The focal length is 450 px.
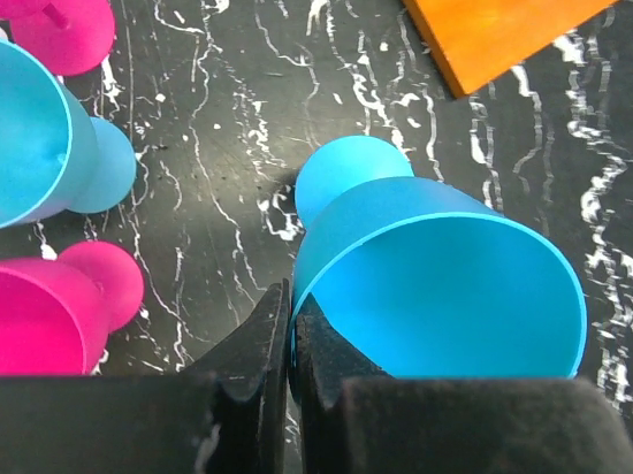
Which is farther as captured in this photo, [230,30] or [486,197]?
[486,197]

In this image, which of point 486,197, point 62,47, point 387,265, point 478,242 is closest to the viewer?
point 478,242

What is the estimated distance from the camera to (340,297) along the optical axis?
7.77 inches

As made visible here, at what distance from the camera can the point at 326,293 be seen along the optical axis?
19.4 cm

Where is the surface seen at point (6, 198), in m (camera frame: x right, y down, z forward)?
(-0.173, -0.022, 0.243)

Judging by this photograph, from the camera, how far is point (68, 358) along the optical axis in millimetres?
259

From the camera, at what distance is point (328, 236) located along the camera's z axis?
132 mm

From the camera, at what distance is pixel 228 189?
0.36m

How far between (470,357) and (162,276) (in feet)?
0.87

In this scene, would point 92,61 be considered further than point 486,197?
No

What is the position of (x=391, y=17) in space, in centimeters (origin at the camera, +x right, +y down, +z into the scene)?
(6.3, -18.4, 38.1)

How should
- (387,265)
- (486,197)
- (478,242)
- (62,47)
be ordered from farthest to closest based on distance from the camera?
(486,197)
(62,47)
(387,265)
(478,242)

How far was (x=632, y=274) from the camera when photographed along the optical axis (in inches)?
17.47

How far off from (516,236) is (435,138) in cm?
27.1

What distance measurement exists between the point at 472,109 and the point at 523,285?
0.29 meters

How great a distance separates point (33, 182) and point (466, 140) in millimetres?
337

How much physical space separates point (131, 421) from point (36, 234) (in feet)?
1.22

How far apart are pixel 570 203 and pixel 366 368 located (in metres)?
0.41

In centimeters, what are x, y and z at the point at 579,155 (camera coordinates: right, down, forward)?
(24.3, -7.5, 42.3)

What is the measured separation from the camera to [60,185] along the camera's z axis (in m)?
0.20

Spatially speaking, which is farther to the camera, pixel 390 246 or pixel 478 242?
pixel 390 246

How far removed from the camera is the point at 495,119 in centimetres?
40.5

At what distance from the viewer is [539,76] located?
41.0cm
